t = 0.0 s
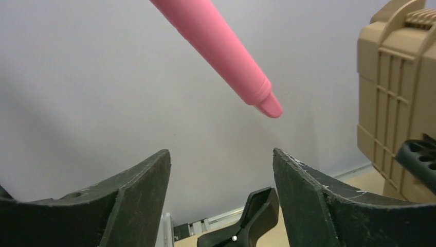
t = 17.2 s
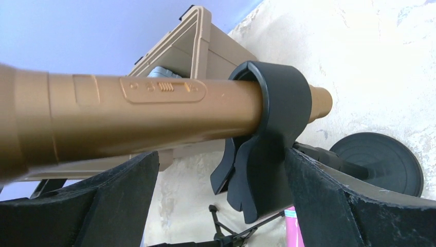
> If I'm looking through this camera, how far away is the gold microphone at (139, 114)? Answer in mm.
Its depth is about 95 millimeters.
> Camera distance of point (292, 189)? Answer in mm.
Roughly 131 millimeters.
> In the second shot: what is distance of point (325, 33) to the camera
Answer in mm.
Its depth is about 382 millimeters.
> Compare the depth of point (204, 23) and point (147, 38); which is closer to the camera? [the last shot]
Point (204, 23) is in front.
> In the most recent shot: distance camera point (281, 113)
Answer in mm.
Estimated at 133 millimeters.
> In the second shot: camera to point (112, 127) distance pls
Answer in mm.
Its depth is about 91 millimeters.
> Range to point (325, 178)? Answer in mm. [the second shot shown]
Roughly 92 millimeters from the viewpoint.
